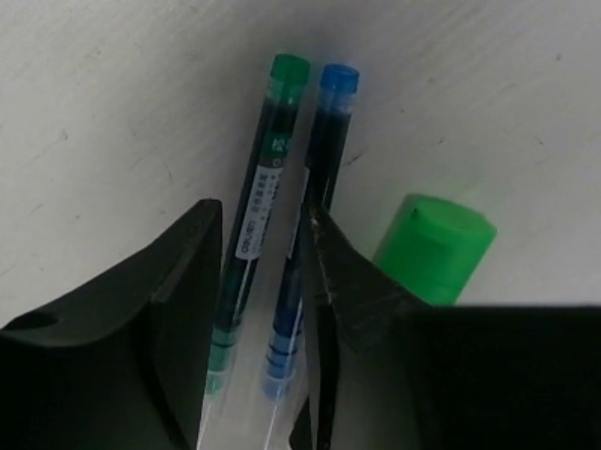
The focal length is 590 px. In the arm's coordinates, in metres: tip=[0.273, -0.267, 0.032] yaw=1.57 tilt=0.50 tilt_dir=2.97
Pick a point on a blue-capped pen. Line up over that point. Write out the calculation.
Blue-capped pen: at (320, 176)
Where the gripper would land: (256, 193)
Offset right in the image ~ 0.018 m
Offset up in the image ~ 0.005 m
Image right, in the arm's axes = (cos(yaw), sin(yaw)) = (cos(1.57), sin(1.57)) = (0.001, 1.000)
Image up, in the arm's axes = (-sin(yaw), cos(yaw)) = (-1.000, 0.001)
Move = offset right * image right + offset up * image up = 0.018 * (0.001, 1.000) + 0.005 * (-1.000, 0.001) = (-0.005, 0.018) m
Target = tip + move = (0.273, -0.267) + (-0.005, 0.018) = (0.268, -0.249) m
Length of the move = sqrt((-0.005)**2 + 0.018**2) = 0.019 m
Already lined up (within 0.02 m)? 0.019 < 0.02, so yes
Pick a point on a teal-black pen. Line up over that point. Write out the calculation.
Teal-black pen: at (265, 185)
Where the gripper would land: (256, 193)
Offset right in the image ~ 0.003 m
Offset up in the image ~ 0.003 m
Image right, in the arm's axes = (cos(yaw), sin(yaw)) = (cos(1.57), sin(1.57)) = (0.001, 1.000)
Image up, in the arm's axes = (-sin(yaw), cos(yaw)) = (-1.000, 0.001)
Move = offset right * image right + offset up * image up = 0.003 * (0.001, 1.000) + 0.003 * (-1.000, 0.001) = (-0.003, 0.003) m
Target = tip + move = (0.273, -0.267) + (-0.003, 0.003) = (0.270, -0.264) m
Length of the move = sqrt((-0.003)**2 + 0.003**2) = 0.004 m
Already lined up (within 0.02 m)? 0.004 < 0.02, so yes
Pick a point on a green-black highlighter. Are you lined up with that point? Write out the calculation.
Green-black highlighter: at (434, 249)
Where the gripper would land: (256, 193)
Offset right in the image ~ 0.048 m
Offset up in the image ~ -0.015 m
Image right, in the arm's axes = (cos(yaw), sin(yaw)) = (cos(1.57), sin(1.57)) = (0.001, 1.000)
Image up, in the arm's axes = (-sin(yaw), cos(yaw)) = (-1.000, 0.001)
Move = offset right * image right + offset up * image up = 0.048 * (0.001, 1.000) + (-0.015) * (-1.000, 0.001) = (0.015, 0.048) m
Target = tip + move = (0.273, -0.267) + (0.015, 0.048) = (0.288, -0.219) m
Length of the move = sqrt(0.015**2 + 0.048**2) = 0.050 m
Lined up (within 0.02 m)? 0.050 >= 0.02, so no
